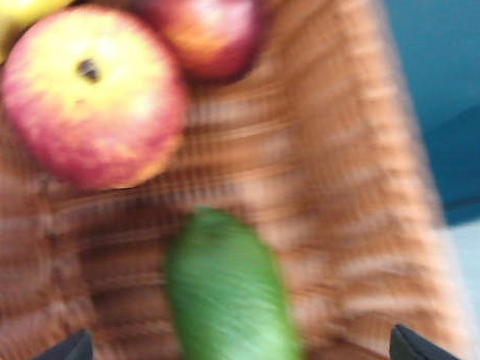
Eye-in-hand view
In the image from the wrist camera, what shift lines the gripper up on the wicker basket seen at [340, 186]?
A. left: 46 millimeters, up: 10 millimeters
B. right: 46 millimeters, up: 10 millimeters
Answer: B
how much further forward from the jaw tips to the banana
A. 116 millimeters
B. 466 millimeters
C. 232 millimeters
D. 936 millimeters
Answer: A
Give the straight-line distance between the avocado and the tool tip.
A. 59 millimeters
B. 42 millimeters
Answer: A
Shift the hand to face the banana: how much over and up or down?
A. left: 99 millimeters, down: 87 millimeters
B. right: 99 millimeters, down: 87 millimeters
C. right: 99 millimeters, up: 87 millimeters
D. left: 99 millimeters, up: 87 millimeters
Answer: D
